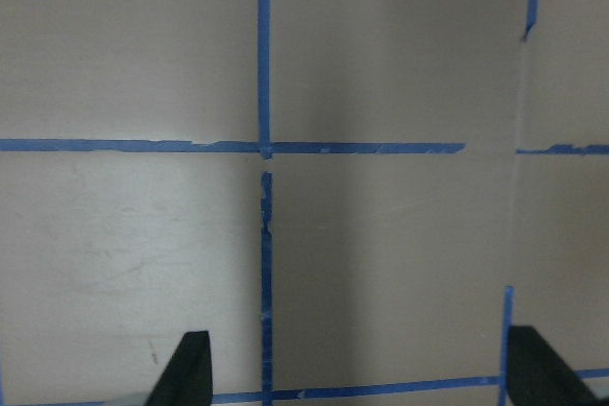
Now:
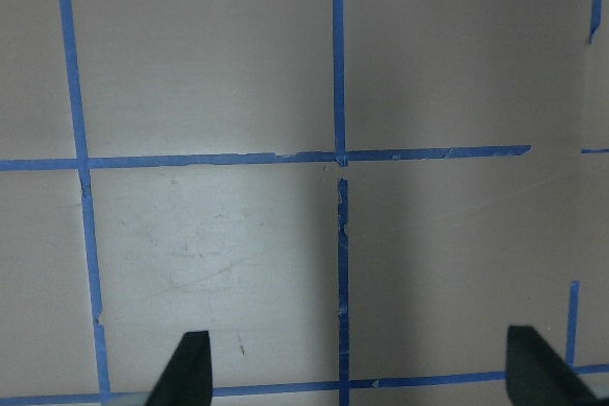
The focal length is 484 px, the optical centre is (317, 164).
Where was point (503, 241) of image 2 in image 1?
[435, 243]
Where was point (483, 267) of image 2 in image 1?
[414, 270]
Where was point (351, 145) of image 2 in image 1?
[277, 136]
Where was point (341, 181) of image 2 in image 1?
[265, 174]
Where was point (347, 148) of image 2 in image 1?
[272, 139]
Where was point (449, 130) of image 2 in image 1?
[381, 124]
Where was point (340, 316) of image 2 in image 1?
[263, 321]
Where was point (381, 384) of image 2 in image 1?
[307, 395]
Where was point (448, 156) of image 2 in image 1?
[380, 151]
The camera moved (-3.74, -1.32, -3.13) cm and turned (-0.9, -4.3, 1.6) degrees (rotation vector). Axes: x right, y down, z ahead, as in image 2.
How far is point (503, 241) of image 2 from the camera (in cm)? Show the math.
Same point in image 1: (435, 243)
Lens distortion: small
Without the rotation = (435, 243) rotated by (0.9, 4.3, -1.6) degrees = (476, 233)
Shift in x = 476 - 503 = -27 px
Pixels from centre = 476 - 317 = 159 px
Depth = (focal length × move right - pixels from centre × move ahead) / shift = (484 × (-3.74) - 159 × (-3.13)) / (-27) = (-1810.16 - (-497.67)) / (-27) = -1312.49 / (-27) = 48.6 cm
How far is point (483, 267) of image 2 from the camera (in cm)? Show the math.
Same point in image 1: (414, 270)
Lens distortion: small
Without the rotation = (414, 270) rotated by (0.9, 4.3, -1.6) degrees = (455, 261)
Shift in x = 455 - 483 = -28 px
Pixels from centre = 455 - 317 = 138 px
Depth = (focal length × move right - pixels from centre × move ahead) / shift = (484 × (-3.74) - 138 × (-3.13)) / (-28) = (-1810.16 - (-431.94)) / (-28) = -1378.22 / (-28) = 49.2 cm
